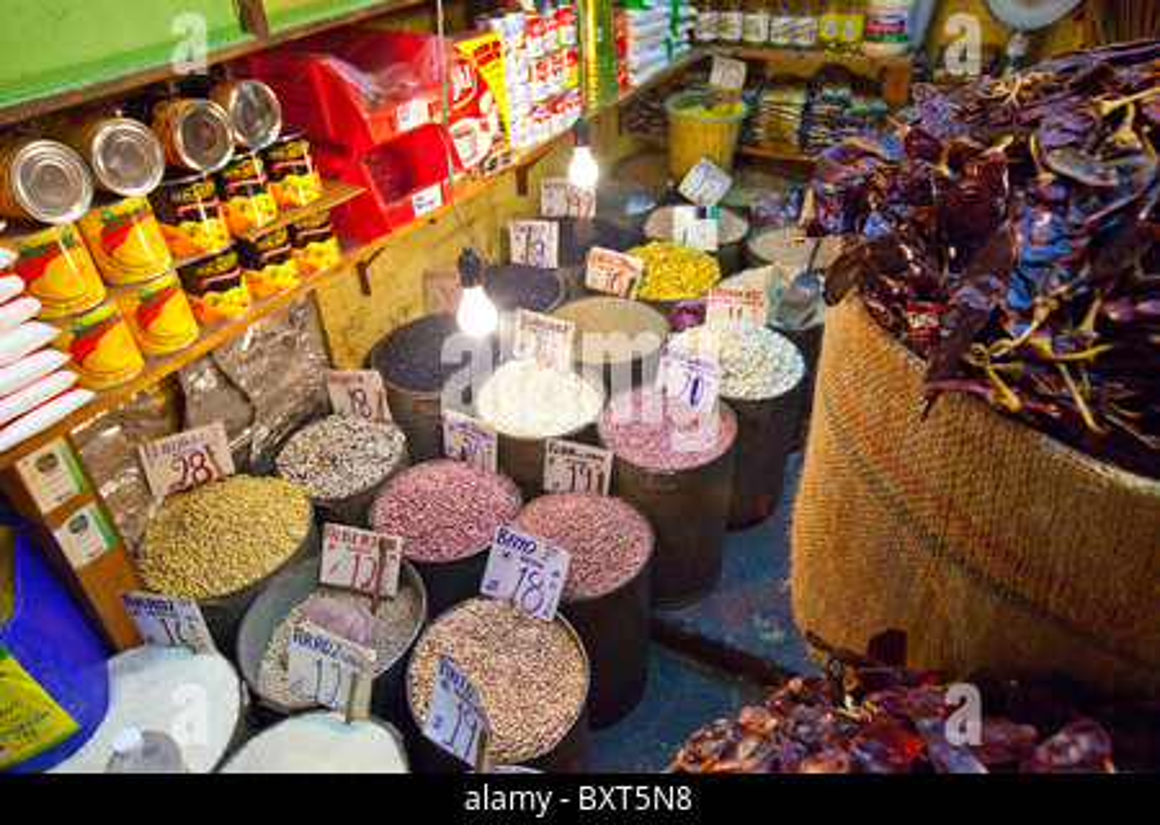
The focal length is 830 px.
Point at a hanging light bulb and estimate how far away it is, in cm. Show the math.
Pixel: (475, 300)
Endpoints: (465, 251), (480, 336)
Size in the image = sqrt((480 - 465)^2 + (336 - 251)^2) = 86 px
Physical size: about 13.6 cm
Distance from the camera = focal length * physical size / size in the image = 830 * 13.6 / 86 = 131.3 cm
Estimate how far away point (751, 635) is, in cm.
150.0
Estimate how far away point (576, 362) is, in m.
1.622
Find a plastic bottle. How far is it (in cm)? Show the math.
Pixel: (145, 754)
Endpoints: (114, 751), (184, 761)
Size in the image = sqrt((184 - 114)^2 + (761 - 751)^2) = 71 px
Physical size: about 7.9 cm
Distance from the camera = focal length * physical size / size in the image = 830 * 7.9 / 71 = 92.4 cm
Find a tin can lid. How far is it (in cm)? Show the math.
Pixel: (50, 181)
Endpoints: (21, 148), (81, 215)
Size in the image = sqrt((81 - 21)^2 + (215 - 148)^2) = 90 px
Physical size: about 9.3 cm
Distance from the camera = focal length * physical size / size in the image = 830 * 9.3 / 90 = 85.8 cm
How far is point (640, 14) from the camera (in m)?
1.826
